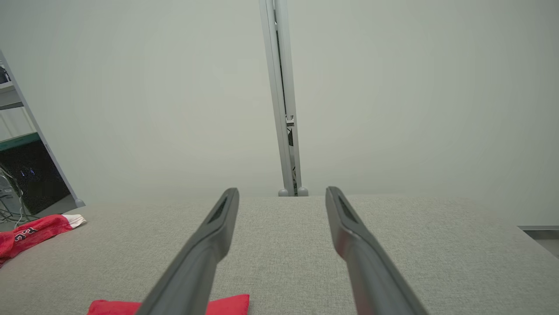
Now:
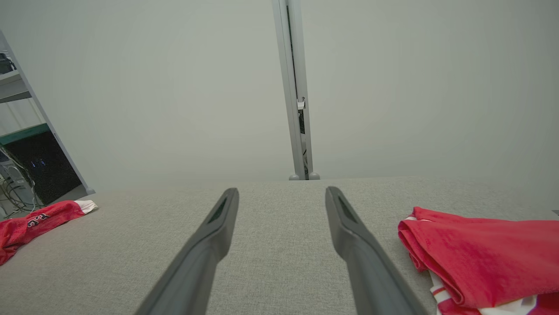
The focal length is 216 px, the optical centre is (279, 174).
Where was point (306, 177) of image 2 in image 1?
[295, 192]
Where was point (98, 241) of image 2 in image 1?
[84, 257]
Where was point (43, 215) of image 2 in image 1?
[30, 229]
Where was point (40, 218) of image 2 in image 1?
[27, 232]
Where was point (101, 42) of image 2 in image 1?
[97, 58]
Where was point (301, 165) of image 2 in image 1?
[290, 179]
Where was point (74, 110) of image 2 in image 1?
[67, 122]
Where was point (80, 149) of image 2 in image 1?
[70, 160]
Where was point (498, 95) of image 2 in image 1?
[476, 116]
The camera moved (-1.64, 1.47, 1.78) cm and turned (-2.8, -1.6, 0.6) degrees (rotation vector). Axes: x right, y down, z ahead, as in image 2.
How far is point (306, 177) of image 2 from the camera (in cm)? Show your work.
In image 1: (295, 192)
Lens distortion: small
Without the rotation = (295, 192) rotated by (2.8, 1.6, -0.6) degrees = (301, 181)
Disparity in x = 301 - 306 = -5 px, too small to triangulate
Depth by eye ~ 79.7 cm
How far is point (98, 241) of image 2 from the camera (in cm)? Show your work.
In image 1: (84, 257)
Lens distortion: too large to triangulate
Depth by eye ~ 36.1 cm
